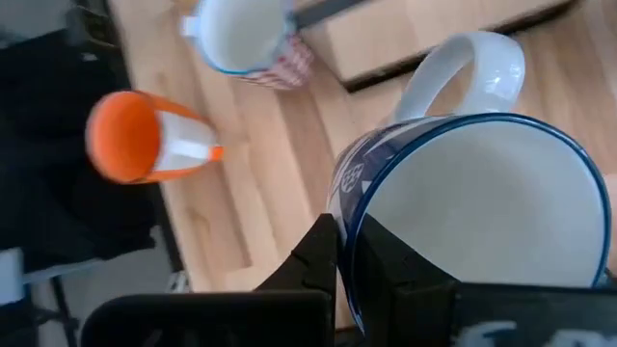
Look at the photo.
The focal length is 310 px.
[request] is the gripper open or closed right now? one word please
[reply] closed
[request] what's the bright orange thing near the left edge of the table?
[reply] it's an orange cup.
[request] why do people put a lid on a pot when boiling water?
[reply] a lid keeps the heat in so the water boils faster.
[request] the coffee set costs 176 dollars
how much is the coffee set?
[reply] the coffee set costs 176 dollars.
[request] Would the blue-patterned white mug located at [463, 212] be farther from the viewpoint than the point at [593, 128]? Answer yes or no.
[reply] No
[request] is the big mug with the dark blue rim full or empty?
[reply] the big mug is empty.
